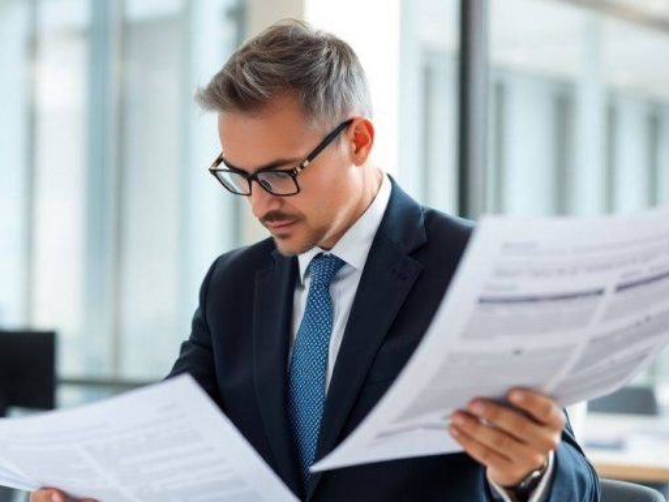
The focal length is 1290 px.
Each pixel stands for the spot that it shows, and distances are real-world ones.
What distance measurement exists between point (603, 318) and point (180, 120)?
4708 mm

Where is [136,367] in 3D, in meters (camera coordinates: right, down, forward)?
(-0.93, 0.54, 6.03)

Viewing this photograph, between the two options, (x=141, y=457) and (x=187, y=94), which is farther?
(x=187, y=94)

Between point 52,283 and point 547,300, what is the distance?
211 inches

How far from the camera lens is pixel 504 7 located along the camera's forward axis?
531cm

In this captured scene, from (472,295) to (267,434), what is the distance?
694 millimetres

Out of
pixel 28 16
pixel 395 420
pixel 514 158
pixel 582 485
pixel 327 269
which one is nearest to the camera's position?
pixel 395 420

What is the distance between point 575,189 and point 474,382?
4.30 m

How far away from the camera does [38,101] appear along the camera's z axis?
641cm

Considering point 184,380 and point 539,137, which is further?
point 539,137

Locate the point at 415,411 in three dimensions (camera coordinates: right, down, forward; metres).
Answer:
(0.08, 0.16, 1.30)

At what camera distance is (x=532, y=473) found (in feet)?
4.84

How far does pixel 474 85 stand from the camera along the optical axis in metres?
4.49

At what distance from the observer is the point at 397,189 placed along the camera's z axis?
1.90 metres

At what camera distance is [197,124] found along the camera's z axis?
5.79 m

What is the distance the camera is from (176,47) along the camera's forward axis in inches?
232

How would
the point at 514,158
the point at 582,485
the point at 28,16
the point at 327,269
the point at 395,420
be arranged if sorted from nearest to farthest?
the point at 395,420
the point at 582,485
the point at 327,269
the point at 514,158
the point at 28,16

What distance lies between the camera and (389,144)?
171 inches

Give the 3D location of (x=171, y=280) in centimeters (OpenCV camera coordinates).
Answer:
(-74, 14, 589)

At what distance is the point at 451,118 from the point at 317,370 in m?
3.60

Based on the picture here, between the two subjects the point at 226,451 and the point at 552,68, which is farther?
the point at 552,68

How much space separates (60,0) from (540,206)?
2.61 meters

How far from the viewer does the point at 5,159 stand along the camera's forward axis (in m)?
6.55
